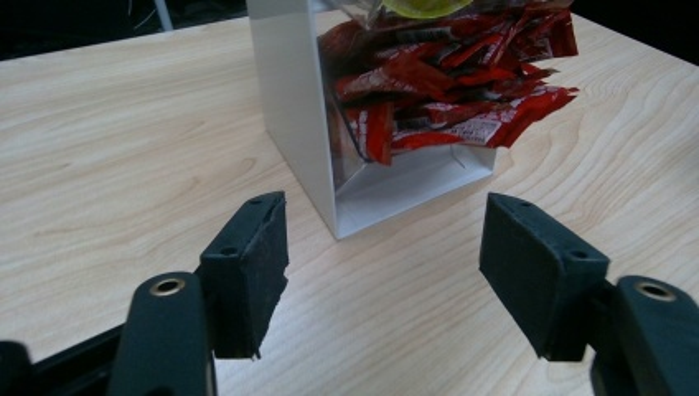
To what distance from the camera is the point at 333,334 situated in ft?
0.620

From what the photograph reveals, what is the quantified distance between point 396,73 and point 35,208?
24.4cm

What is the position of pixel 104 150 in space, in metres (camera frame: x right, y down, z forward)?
(-0.184, -0.036, 0.267)

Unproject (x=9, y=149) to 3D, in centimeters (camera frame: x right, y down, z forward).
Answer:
(-25.0, -3.6, 26.1)

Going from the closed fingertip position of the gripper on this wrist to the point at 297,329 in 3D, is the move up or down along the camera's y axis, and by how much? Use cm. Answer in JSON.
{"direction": "down", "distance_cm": 6.2}

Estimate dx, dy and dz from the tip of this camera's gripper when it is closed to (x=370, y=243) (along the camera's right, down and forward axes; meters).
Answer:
(0.003, 0.021, 0.115)

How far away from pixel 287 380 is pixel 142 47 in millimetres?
362

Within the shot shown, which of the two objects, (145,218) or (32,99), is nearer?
(145,218)

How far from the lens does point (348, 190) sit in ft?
0.833

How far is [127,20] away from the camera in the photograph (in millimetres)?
1308

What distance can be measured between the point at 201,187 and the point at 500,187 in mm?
217

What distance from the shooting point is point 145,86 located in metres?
0.323

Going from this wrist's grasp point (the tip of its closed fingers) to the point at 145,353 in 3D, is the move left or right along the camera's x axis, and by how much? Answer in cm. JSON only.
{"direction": "left", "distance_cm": 4.0}

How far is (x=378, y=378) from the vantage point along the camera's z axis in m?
0.176

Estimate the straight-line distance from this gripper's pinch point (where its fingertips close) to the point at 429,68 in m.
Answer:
0.073

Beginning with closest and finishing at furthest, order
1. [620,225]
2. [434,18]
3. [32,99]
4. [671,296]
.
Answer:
1. [671,296]
2. [434,18]
3. [620,225]
4. [32,99]

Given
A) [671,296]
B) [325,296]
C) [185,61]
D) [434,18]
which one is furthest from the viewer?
[185,61]

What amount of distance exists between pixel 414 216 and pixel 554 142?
0.525ft

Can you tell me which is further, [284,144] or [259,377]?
[284,144]

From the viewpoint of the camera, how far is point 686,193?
27.7 cm

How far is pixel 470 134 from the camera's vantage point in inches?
6.22

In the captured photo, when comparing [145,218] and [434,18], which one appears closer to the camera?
[434,18]

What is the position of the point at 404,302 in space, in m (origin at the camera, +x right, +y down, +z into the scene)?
(0.031, 0.059, 0.203)

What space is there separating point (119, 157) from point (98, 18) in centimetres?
142.7

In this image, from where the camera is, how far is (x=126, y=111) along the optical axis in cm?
29.8

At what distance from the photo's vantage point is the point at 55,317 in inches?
7.28

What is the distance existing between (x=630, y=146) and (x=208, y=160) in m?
0.357
